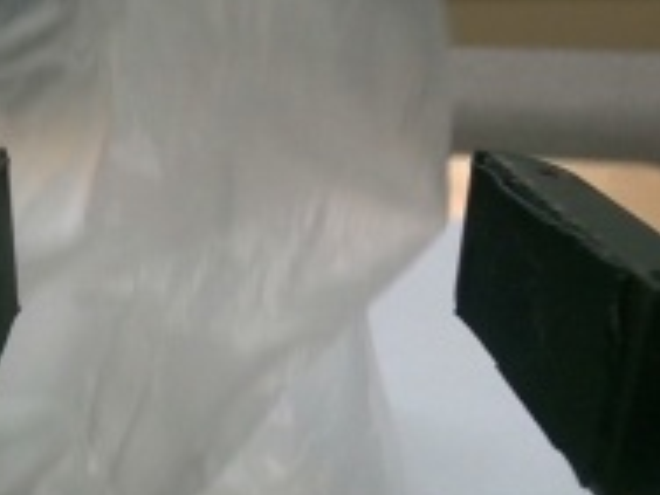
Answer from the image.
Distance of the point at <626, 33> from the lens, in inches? 57.8
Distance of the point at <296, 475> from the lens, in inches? 10.3
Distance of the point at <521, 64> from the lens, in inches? 87.9
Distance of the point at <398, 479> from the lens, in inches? 10.7
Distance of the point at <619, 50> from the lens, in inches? 58.7
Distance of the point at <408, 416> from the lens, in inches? 11.6
